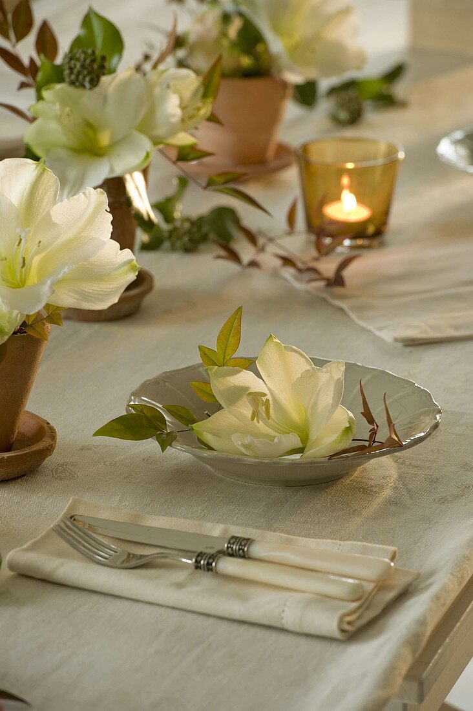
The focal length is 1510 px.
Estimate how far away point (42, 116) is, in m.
1.181
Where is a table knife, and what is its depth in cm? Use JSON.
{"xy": [246, 548], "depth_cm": 89.3}
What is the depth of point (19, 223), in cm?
93.7
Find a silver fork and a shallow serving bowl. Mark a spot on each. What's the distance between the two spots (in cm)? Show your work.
Silver fork: pixel (209, 564), depth ≈ 89.1 cm
Shallow serving bowl: pixel (294, 468), depth ≈ 95.6 cm
Difference in the image plane ≈ 7.4 cm
Depth difference = 95.6 − 89.1 = 6.5 cm
Straight-line distance = √(difference in the image plane² + depth difference²) = √(7.4² + 6.5²) = 9.8 cm
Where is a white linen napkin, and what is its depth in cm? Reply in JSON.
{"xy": [209, 587], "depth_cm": 88.3}
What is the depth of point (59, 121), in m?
1.179
